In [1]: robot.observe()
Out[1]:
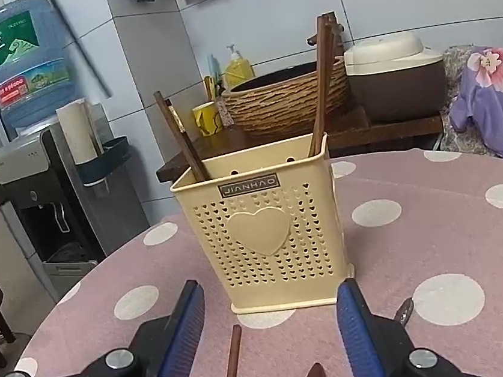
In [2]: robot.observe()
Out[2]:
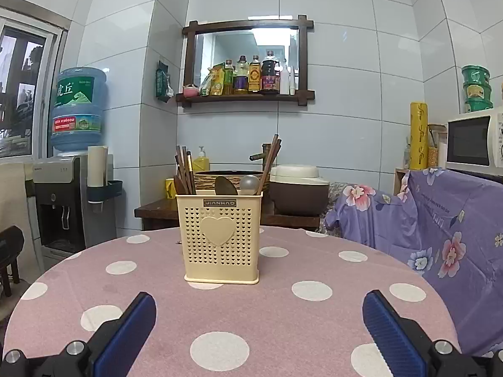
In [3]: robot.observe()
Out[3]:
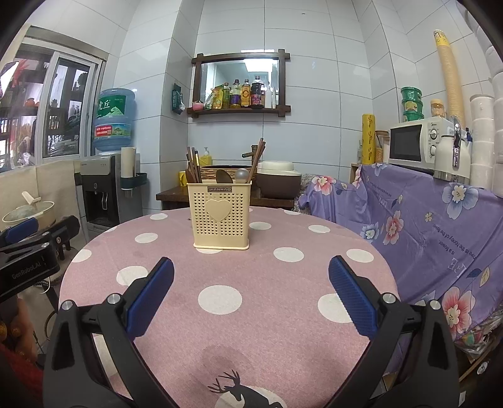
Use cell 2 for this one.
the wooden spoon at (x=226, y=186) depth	439 millimeters.
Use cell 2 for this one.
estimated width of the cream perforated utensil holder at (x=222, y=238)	130 millimeters.
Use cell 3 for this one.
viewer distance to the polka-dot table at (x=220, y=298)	274 millimeters.
